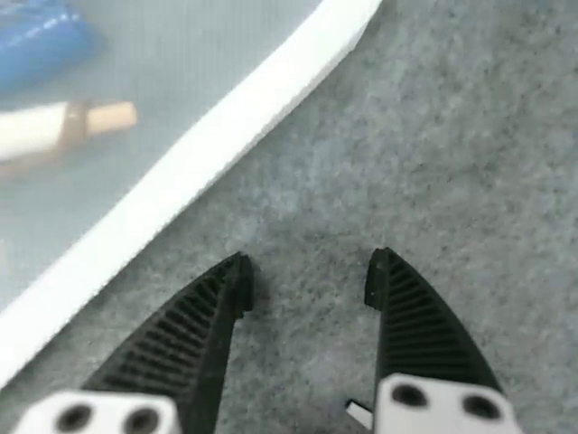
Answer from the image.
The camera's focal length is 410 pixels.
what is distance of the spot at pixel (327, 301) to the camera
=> 4.8 inches.
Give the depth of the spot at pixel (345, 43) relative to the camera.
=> 4.3 inches.
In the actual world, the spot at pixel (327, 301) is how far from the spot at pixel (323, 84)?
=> 2.4 inches.
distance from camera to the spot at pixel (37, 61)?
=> 4.1 inches.
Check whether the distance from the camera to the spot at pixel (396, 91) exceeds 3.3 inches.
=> Yes.
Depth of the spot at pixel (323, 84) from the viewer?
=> 4.4 inches.
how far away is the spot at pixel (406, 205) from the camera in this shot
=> 4.7 inches.
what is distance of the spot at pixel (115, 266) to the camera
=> 4.5 inches.
